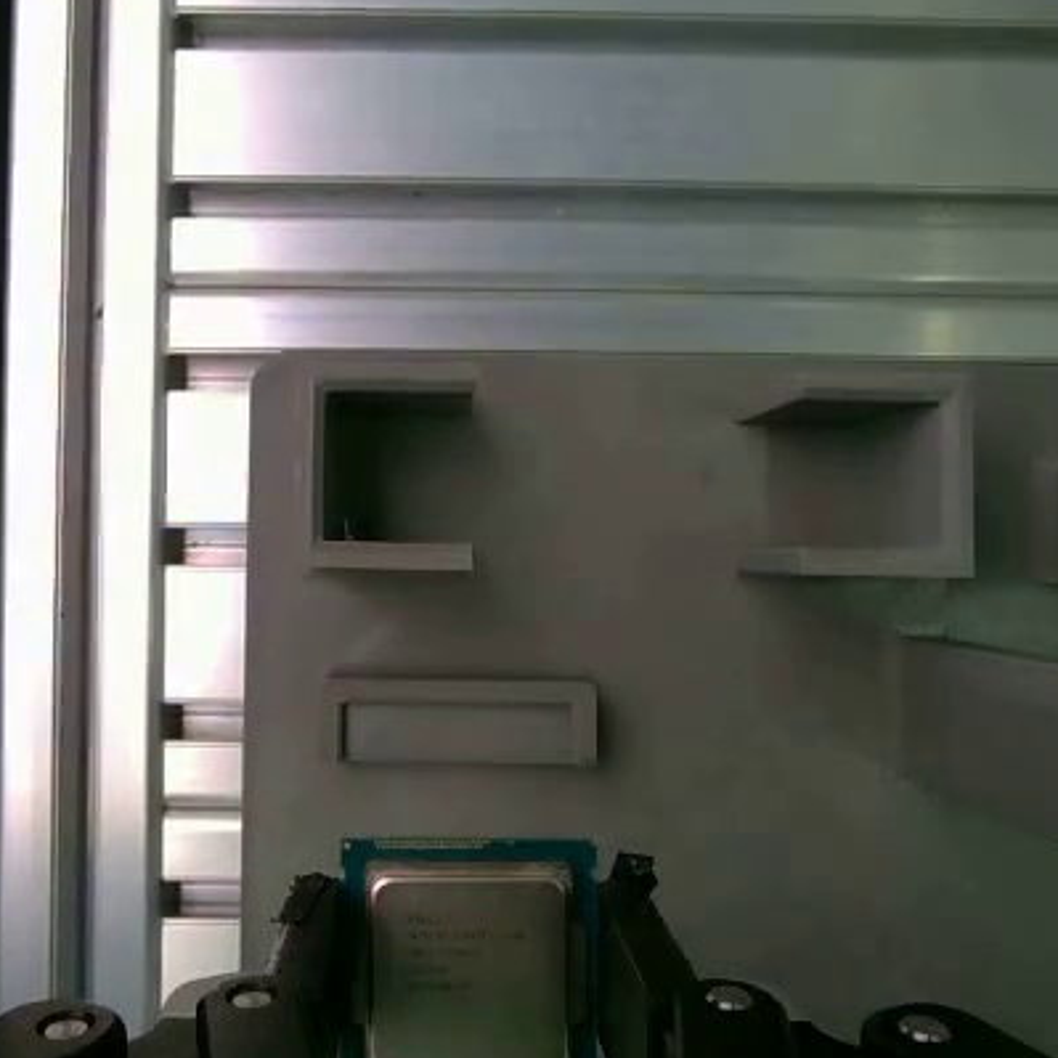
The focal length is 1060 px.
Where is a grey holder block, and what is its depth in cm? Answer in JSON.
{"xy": [871, 452], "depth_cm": 22.6}
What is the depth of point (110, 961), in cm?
24.1
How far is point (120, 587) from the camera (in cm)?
24.2
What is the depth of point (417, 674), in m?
0.235
